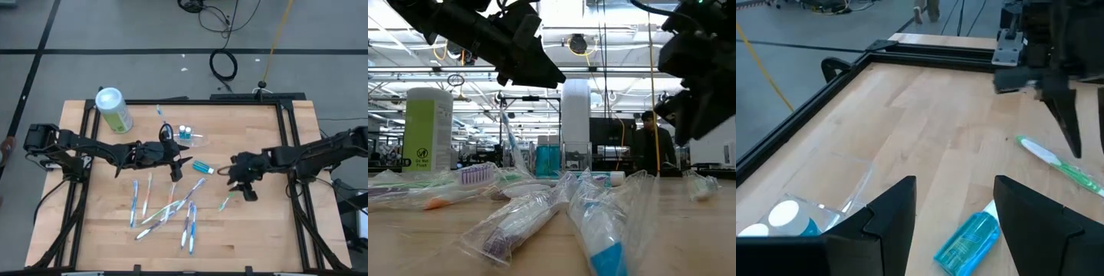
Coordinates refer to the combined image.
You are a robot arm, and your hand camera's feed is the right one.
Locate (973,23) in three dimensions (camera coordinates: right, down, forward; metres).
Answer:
(0.646, -1.367, 2.939)

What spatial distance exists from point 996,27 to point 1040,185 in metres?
2.918

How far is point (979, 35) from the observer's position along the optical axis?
8.781ft

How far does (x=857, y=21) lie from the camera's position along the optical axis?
11.046ft

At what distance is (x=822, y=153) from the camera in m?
0.378

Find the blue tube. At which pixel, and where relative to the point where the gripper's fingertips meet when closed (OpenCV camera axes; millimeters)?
(969,239), offset (33, 78, 127)

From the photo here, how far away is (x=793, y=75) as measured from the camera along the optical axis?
7.944 ft

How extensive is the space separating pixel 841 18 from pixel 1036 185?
152.37 inches

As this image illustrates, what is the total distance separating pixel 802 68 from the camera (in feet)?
8.257

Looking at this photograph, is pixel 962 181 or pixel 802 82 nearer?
pixel 962 181

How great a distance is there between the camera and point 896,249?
7.4 cm

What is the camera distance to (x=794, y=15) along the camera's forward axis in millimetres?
3875

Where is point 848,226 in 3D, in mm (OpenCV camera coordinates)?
(-18, 23, 64)

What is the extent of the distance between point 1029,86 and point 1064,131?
0.202ft

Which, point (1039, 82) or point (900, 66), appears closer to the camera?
point (1039, 82)

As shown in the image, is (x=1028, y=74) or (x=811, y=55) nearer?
(x=1028, y=74)

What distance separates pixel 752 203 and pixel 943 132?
0.272m

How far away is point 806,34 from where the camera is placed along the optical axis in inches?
126.60
